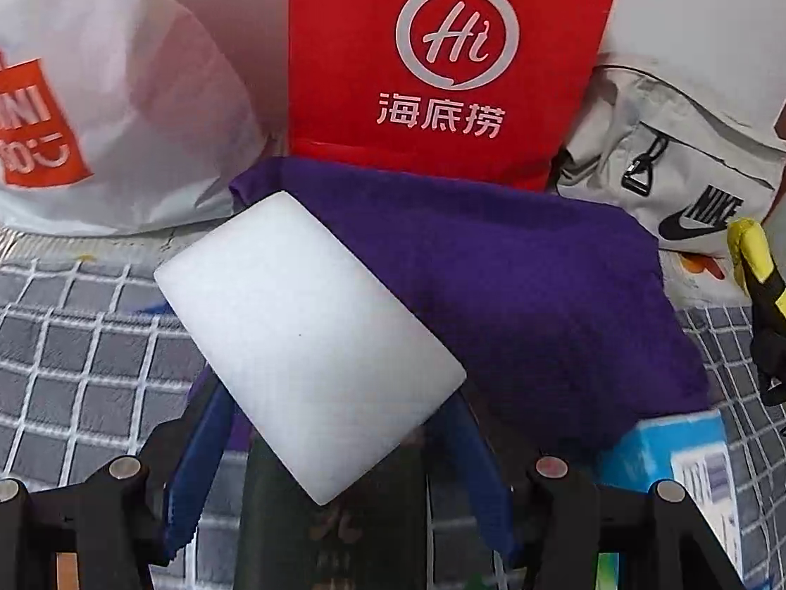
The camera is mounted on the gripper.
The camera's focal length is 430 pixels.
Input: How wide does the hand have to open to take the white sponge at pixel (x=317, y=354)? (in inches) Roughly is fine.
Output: 2 in
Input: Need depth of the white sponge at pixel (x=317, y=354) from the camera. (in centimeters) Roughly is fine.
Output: 10 cm
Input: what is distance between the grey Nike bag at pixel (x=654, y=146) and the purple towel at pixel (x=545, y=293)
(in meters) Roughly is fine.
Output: 0.18 m
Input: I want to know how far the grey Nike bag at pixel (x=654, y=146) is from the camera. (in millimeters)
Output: 304 mm
